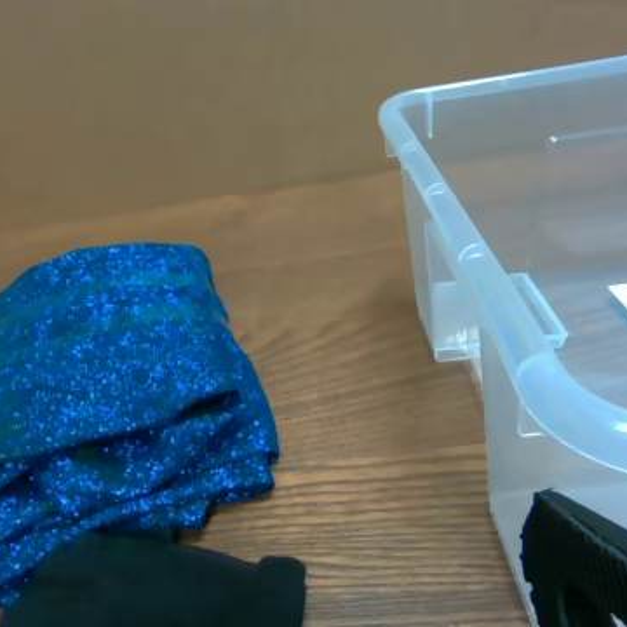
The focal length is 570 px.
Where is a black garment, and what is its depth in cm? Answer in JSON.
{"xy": [114, 580], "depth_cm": 22.4}
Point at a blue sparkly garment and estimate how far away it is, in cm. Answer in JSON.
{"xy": [117, 436], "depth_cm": 26.5}
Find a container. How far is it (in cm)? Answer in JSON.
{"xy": [605, 173], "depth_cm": 33.6}
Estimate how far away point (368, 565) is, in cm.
24.0
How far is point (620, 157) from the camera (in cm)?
33.1
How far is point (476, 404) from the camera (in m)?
0.303
